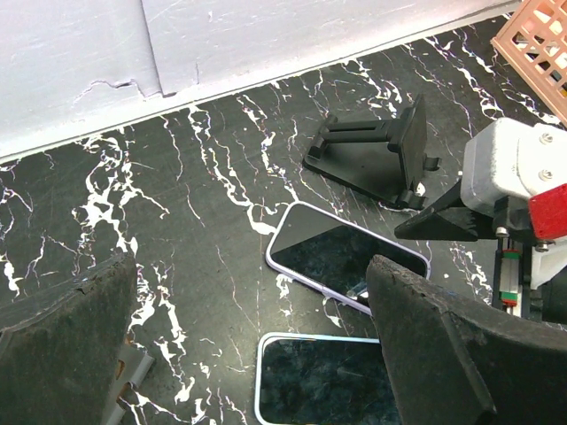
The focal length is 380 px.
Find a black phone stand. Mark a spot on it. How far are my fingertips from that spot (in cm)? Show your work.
Where the fingertips would meet: pixel (250, 262), depth ≈ 14.9 cm
Black phone stand: pixel (367, 154), depth ≈ 42.4 cm
Forward = object depth − fingertip depth = 42.4 − 14.9 = 27.5 cm
Right of the fingertips ≈ 12.4 cm
Down from the fingertips ≈ -8.6 cm
Straight-line distance = √(forward² + right² + down²) = √(27.5² + 12.4² + (-8.6)²) = 31.4 cm
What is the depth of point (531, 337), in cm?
6.9
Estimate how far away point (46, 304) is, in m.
0.092
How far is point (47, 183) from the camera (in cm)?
39.6
